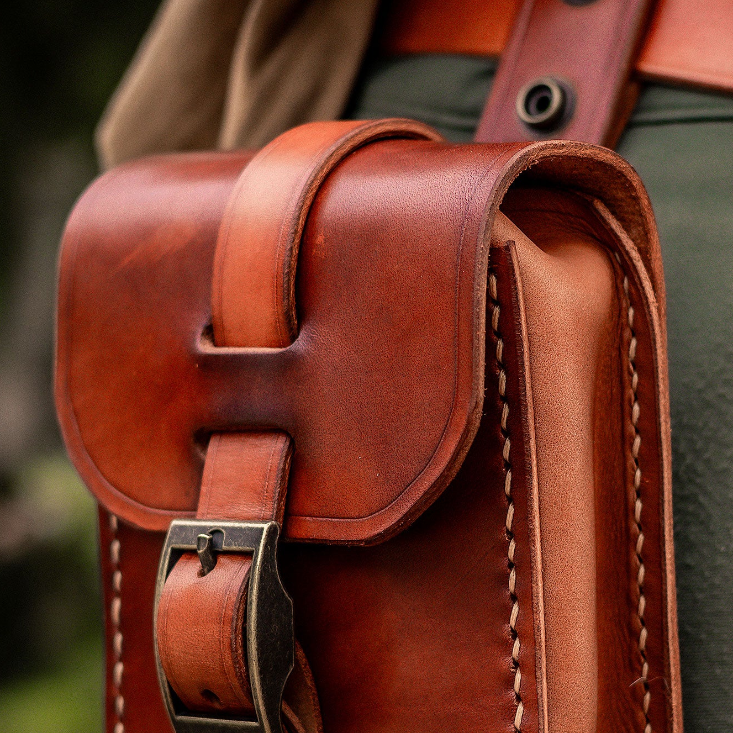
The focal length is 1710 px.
distance camera to the leather flap of bag (inches): 11.6
the leather flap of bag @ [346, 341]–the brass buckle @ [257, 633] distance (inches): 2.0
straight-line distance the surface at [459, 347] to the surface at [724, 486] (inches): 2.6
camera proximity the surface at [724, 486] vs the surface at [314, 45]: surface at [724, 486]
the brass buckle depth (from camera) (inches): 11.3
farthest of the surface at [70, 328] and the surface at [459, 347]: surface at [70, 328]
